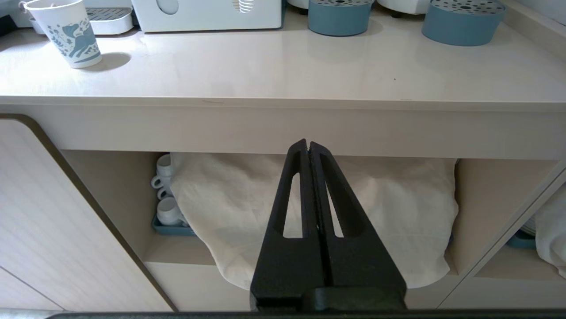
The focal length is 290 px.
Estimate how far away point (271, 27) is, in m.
0.565
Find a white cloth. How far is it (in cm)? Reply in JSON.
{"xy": [223, 183], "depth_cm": 71.0}
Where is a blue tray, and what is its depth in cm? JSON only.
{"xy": [170, 231], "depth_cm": 78.3}
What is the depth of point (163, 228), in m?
0.779
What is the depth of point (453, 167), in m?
0.705
